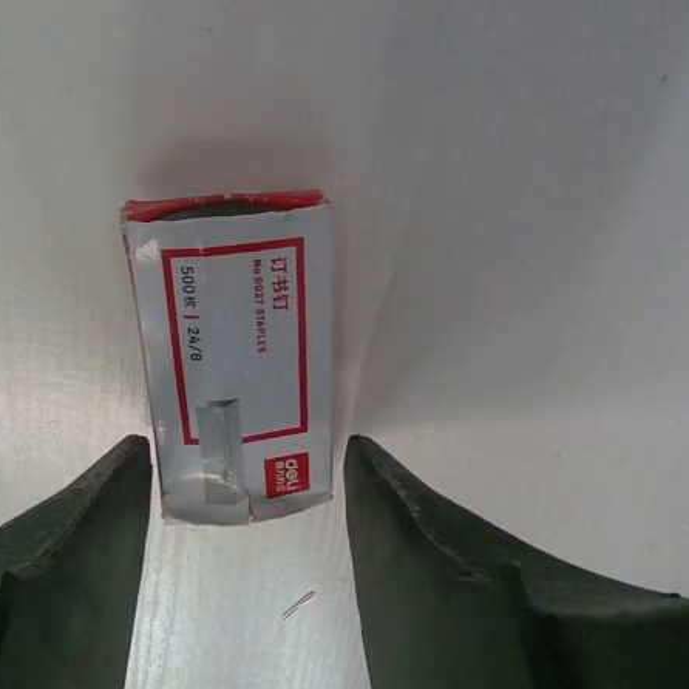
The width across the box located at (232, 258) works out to 4 centimetres.
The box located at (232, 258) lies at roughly 12 centimetres from the camera.
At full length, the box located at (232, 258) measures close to 7 centimetres.
